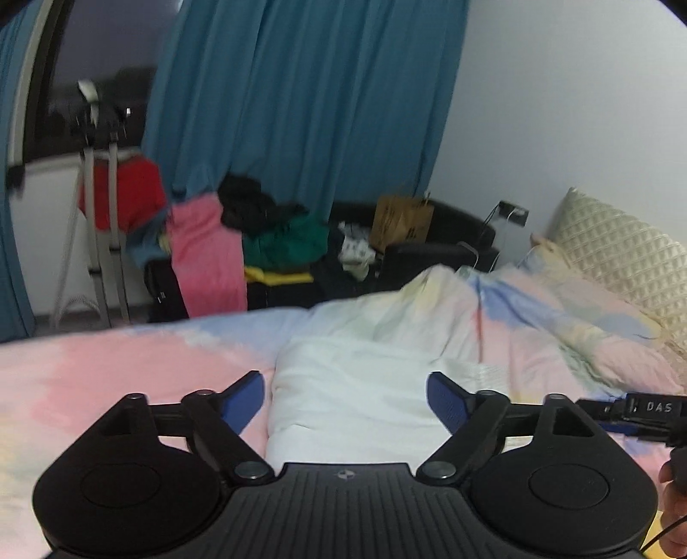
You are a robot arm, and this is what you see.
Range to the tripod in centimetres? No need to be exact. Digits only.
94

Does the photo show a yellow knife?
No

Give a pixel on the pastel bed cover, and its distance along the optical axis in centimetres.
(107, 378), 38 centimeters

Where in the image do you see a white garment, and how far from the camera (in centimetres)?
(352, 396), 48 centimeters

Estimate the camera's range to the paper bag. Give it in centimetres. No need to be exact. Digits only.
160

